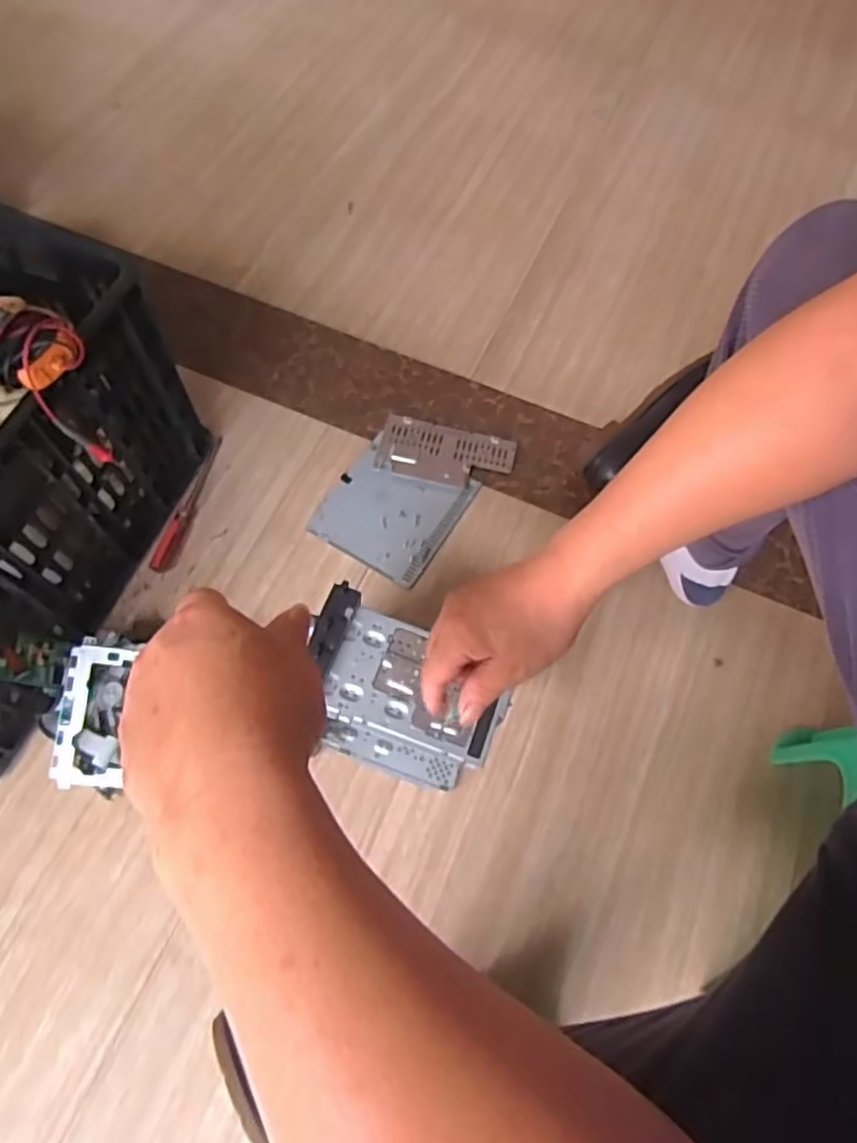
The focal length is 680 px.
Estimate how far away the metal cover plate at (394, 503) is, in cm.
85.9
